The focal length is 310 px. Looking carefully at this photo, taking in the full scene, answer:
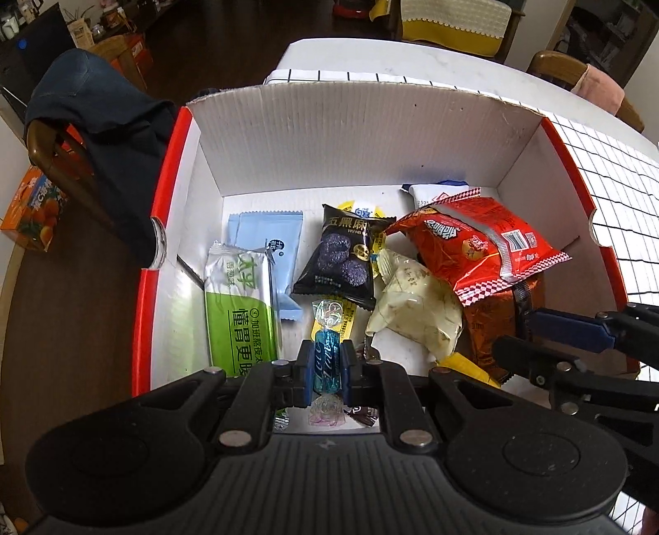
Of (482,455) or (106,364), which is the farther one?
(106,364)

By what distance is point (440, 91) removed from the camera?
17.6 cm

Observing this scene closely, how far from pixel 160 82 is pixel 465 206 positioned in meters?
2.002

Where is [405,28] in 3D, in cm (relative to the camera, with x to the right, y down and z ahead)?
(46.1, -143.6, 132.7)

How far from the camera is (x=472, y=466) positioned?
4.8cm

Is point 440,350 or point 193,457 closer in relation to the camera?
point 193,457

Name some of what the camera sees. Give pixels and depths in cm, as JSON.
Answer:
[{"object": "black packet", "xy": [344, 255], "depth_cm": 19.9}, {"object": "blue candy", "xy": [328, 362], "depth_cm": 13.1}, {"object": "pale blue packet", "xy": [272, 243], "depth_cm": 21.8}, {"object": "cream packet", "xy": [416, 305], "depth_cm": 18.4}, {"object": "puffed red bag", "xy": [486, 247], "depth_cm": 15.3}, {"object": "box", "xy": [363, 136], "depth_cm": 21.4}]

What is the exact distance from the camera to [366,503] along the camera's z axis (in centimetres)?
4.2

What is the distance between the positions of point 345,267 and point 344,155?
3.77 inches

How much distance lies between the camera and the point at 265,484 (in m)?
0.047

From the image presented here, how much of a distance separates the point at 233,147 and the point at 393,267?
0.478 feet

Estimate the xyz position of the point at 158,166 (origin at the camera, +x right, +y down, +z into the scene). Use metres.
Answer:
(-0.364, -0.236, 0.571)

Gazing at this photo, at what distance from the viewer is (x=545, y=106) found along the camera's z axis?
1.159 ft

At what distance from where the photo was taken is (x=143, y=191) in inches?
21.47

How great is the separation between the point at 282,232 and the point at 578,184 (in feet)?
0.730

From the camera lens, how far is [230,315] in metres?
0.186

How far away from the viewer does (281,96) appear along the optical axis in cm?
17.6

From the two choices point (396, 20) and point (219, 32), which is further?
point (219, 32)
